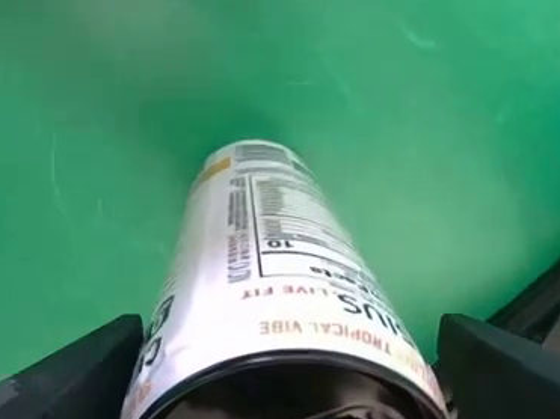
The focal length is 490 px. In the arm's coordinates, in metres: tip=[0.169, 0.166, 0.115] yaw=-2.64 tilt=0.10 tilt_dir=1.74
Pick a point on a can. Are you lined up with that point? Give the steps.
Can: at (275, 320)
Spot straight below the gripper: (307, 343)
Offset right in the picture ≈ -0.007 m
Offset up in the picture ≈ 0.022 m
Picture right, in the arm's axes = (cos(yaw), sin(yaw)) = (cos(-2.64), sin(-2.64)) = (-0.877, -0.481)
Picture up, in the arm's axes = (-sin(yaw), cos(yaw)) = (0.481, -0.877)
Move = offset right · picture right + offset up · picture up = -0.007 · (-0.877, -0.481) + 0.022 · (0.481, -0.877) = (0.017, -0.016) m
New position = tip + move = (0.169, 0.166) + (0.017, -0.016) = (0.186, 0.150) m
Distance to move = √(0.017² + (-0.016)²) = 0.023 m
Lined up (within 0.02 m)? 0.023 ≥ 0.02, so no
